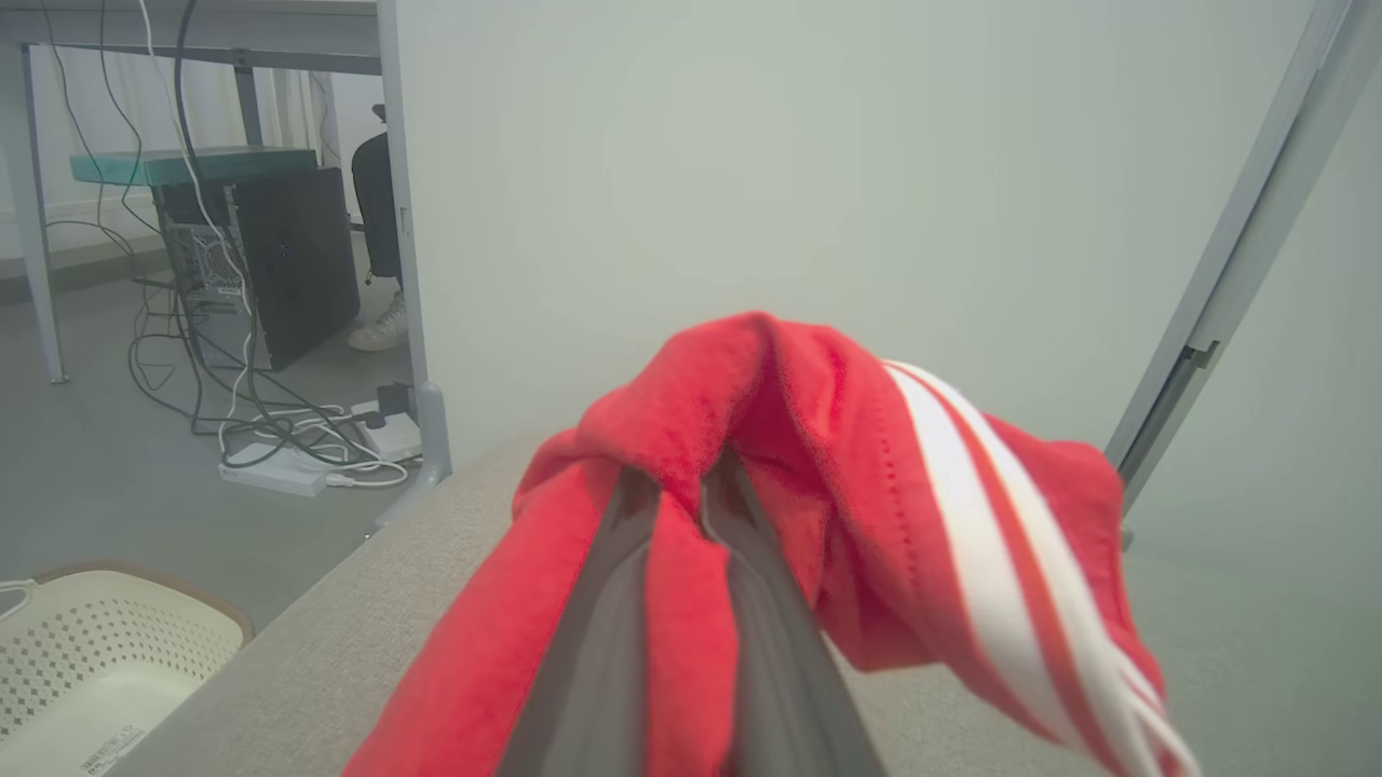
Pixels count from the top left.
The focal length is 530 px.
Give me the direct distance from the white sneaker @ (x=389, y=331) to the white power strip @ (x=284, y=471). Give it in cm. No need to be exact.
69 centimeters
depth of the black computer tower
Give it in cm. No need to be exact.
132 centimeters
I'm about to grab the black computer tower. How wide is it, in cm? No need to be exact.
49 centimeters
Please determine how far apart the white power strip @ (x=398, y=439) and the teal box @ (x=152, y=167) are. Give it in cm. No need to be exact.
68 centimeters
